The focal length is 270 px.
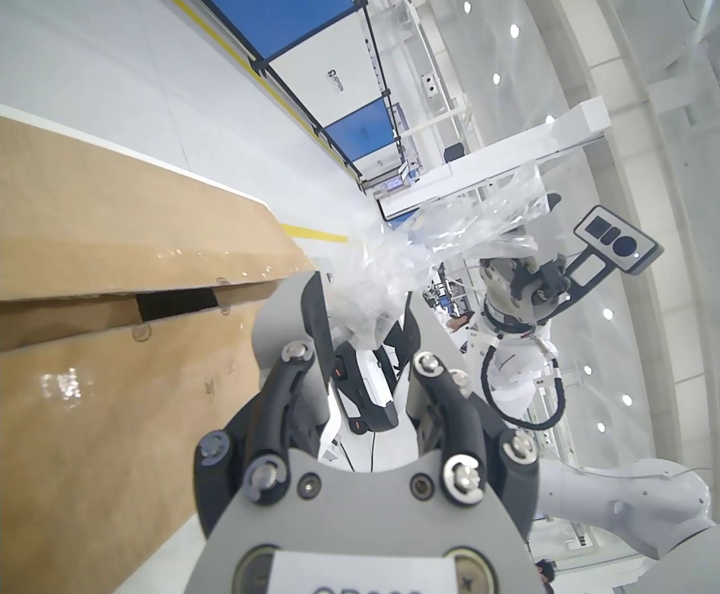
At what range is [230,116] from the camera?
173.7cm

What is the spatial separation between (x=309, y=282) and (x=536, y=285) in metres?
0.183

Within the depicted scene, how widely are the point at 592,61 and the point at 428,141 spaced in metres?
3.037

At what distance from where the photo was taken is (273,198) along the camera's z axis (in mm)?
1989

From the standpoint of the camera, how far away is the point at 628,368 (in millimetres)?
4873

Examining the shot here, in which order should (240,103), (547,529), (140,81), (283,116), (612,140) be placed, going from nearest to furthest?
(140,81), (240,103), (283,116), (612,140), (547,529)

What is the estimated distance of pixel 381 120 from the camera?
12.296ft

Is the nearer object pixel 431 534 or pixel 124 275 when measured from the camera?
pixel 431 534

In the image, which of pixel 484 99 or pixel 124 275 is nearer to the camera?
pixel 124 275

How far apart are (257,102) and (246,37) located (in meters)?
0.486

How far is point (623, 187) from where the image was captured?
3.947m

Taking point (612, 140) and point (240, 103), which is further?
point (612, 140)

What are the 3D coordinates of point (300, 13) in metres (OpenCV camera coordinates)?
(-0.542, -2.227, 1.970)

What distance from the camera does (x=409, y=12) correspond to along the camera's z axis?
4409 millimetres

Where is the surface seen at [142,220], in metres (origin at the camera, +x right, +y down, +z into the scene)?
(-0.140, -0.047, 0.160)

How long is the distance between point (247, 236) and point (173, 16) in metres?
2.204

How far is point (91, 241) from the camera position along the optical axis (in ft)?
0.410

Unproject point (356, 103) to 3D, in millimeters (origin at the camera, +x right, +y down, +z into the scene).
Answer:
(-143, -2387, 3244)

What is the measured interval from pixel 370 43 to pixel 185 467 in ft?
11.287

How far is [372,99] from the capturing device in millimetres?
3262

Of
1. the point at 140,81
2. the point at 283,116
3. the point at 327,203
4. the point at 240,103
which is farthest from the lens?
the point at 327,203

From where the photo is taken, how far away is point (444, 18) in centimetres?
515.2

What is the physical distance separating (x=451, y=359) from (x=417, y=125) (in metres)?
6.669
